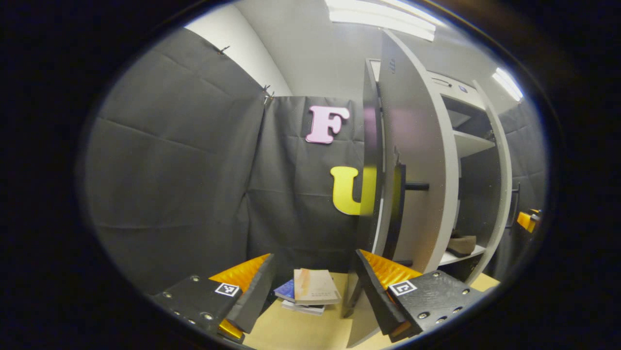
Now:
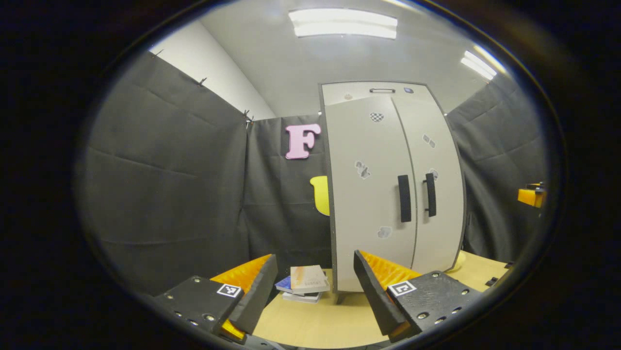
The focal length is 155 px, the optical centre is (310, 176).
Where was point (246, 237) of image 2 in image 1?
[246, 228]
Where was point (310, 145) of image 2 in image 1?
[336, 129]
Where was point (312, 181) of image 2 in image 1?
[333, 170]
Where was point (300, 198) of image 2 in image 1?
[316, 188]
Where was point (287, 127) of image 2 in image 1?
[311, 107]
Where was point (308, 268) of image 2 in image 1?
[315, 273]
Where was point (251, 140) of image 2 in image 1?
[267, 117]
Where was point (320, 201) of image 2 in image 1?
[339, 194]
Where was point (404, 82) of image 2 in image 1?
[457, 80]
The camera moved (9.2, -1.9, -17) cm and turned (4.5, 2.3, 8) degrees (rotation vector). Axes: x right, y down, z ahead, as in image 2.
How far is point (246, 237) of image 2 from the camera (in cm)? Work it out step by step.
Match in image 1: (246, 228)
Lens distortion: too large to triangulate
Depth by eye ~ 100.4 cm
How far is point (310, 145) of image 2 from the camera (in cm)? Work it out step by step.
Match in image 1: (336, 129)
Lens distortion: too large to triangulate
Depth by eye ~ 125.9 cm
